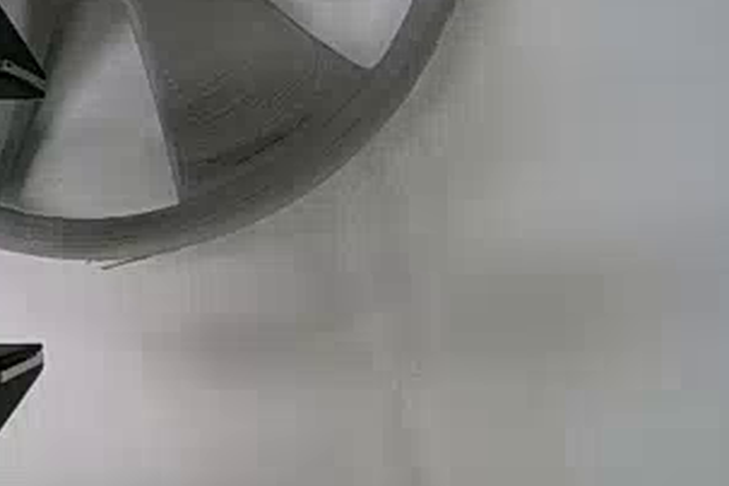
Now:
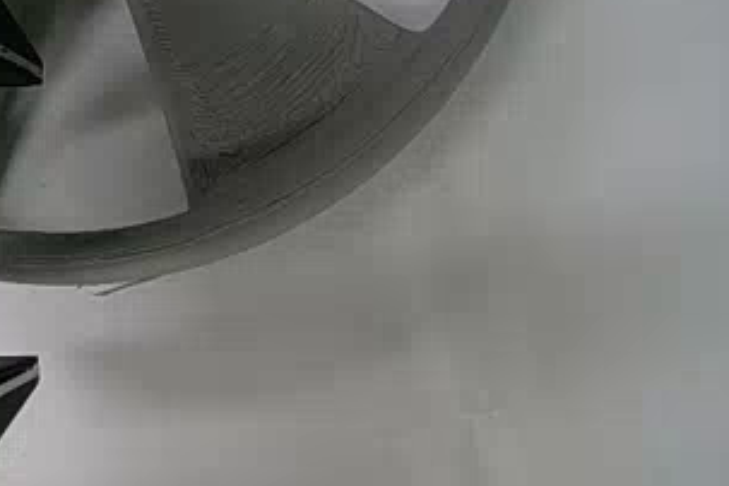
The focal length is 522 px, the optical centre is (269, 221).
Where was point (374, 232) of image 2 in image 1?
[325, 228]
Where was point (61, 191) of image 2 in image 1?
[74, 186]
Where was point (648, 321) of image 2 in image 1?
[542, 308]
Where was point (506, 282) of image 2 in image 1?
[430, 272]
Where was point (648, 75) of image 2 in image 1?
[552, 110]
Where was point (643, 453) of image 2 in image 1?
[533, 413]
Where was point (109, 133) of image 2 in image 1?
[115, 141]
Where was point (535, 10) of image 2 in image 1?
[463, 53]
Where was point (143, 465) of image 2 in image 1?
[133, 408]
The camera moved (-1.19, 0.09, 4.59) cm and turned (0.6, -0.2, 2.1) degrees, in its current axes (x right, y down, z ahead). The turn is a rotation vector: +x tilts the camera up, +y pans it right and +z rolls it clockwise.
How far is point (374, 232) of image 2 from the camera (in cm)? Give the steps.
Match in image 1: (325, 228)
Lens distortion: small
Without the rotation = (325, 228) rotated by (-0.6, 0.2, -2.1) degrees = (327, 231)
Parallax in x = 327 - 374 = -47 px
Pixels from centre = 327 - 269 = 58 px
Depth = (focal length × move right - pixels from centre × move ahead) / parallax = (522 × (-1.19) - 58 × 4.59) / (-47) = (-621.18 - 266.22) / (-47) = -887.4 / (-47) = 18.9 cm
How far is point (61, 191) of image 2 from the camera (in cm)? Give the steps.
Match in image 1: (74, 186)
Lens distortion: small
Without the rotation = (74, 186) rotated by (-0.6, 0.2, -2.1) degrees = (75, 199)
Parallax in x = 75 - 61 = 14 px
Pixels from centre = 75 - 269 = -194 px
Depth = (focal length × move right - pixels from centre × move ahead) / parallax = (522 × (-1.19) - (-194) × 4.59) / 14 = (-621.18 - (-890.46)) / 14 = 269.28 / 14 = 19.2 cm
